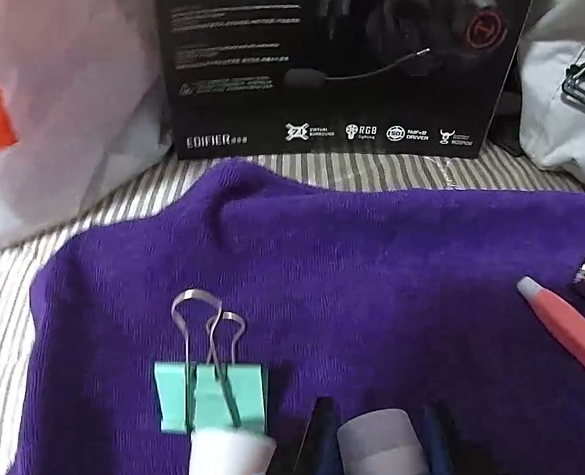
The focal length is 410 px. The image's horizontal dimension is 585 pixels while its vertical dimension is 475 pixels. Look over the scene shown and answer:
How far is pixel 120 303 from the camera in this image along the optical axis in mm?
162

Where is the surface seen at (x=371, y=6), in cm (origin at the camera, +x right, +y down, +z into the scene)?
(3.4, -12.5, 19.0)

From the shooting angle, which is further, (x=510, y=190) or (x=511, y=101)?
(x=511, y=101)

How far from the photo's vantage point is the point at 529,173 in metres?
0.254

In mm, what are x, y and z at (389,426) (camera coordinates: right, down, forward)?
(24, 49, 96)

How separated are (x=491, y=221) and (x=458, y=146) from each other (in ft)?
0.320

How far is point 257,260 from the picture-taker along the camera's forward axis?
0.177m

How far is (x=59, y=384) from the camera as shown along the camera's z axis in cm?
13.0

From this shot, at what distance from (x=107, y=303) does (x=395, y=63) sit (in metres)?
0.193

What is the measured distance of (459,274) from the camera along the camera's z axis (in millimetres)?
180

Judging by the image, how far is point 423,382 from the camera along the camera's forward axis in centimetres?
14.6

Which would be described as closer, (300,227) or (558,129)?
(300,227)

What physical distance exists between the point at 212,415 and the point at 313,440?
0.189 feet

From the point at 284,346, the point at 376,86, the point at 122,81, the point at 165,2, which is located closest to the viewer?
the point at 284,346

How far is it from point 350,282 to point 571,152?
0.177m

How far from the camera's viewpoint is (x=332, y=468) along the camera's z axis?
91 millimetres

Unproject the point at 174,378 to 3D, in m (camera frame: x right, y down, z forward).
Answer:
(-0.043, 0.047, 0.133)

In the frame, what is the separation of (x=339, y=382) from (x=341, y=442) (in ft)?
0.156

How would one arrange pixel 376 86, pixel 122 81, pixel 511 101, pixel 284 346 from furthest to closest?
pixel 511 101 > pixel 376 86 > pixel 122 81 > pixel 284 346

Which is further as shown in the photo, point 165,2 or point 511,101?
point 511,101

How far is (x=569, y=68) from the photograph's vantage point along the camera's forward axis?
199 mm

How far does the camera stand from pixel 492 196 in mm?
177

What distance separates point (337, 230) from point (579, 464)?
0.145 meters
